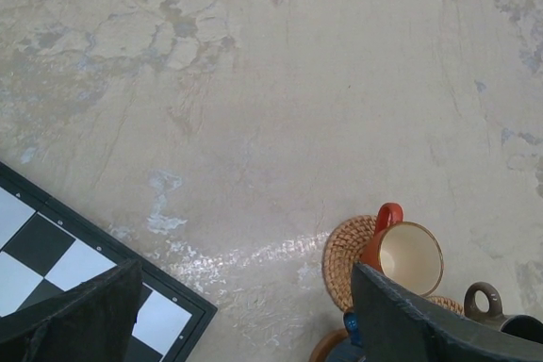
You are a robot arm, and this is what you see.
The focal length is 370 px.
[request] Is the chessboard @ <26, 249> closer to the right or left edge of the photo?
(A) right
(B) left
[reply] (B) left
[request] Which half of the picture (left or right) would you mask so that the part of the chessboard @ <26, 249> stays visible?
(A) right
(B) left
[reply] (A) right
